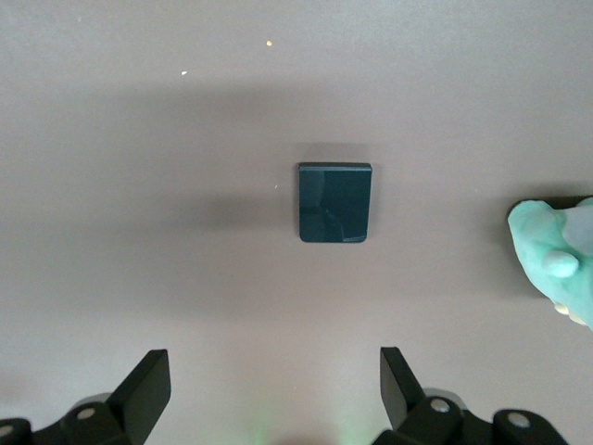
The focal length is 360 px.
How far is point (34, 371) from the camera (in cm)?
51.1
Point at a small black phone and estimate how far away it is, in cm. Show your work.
Pixel: (334, 201)
Endpoints: (335, 162), (335, 242)
Apparent span = 242 - 162 = 80 px
Physical span ~ 8.4 cm
Distance from the camera = focal length * physical span / apparent span = 360 * 8.4 / 80 = 37.8 cm
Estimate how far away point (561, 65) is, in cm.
30.9
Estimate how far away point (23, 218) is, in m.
0.403
